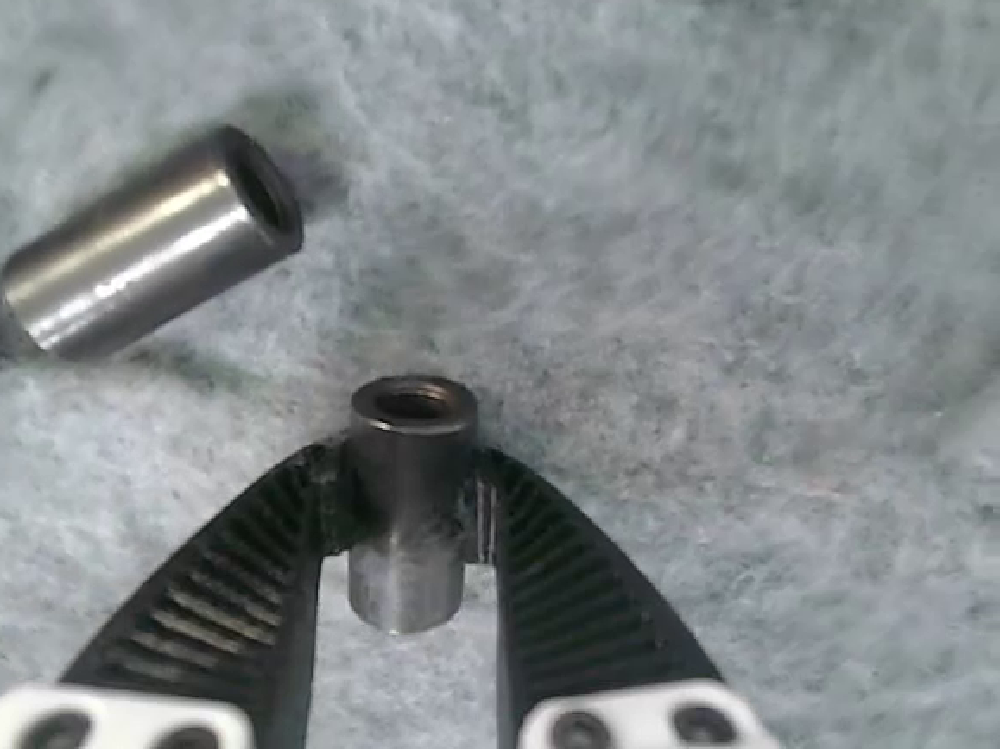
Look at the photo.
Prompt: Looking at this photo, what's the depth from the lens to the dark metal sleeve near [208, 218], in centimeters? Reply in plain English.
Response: The dark metal sleeve near [208, 218] appears at a camera distance of 9.2 cm.

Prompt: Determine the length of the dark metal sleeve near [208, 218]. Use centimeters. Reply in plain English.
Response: In real life, the dark metal sleeve near [208, 218] is about 3.7 cm long.

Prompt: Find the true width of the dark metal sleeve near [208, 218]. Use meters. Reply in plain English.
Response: A gripper closing on the dark metal sleeve near [208, 218] needs an opening of about 0.016 m.

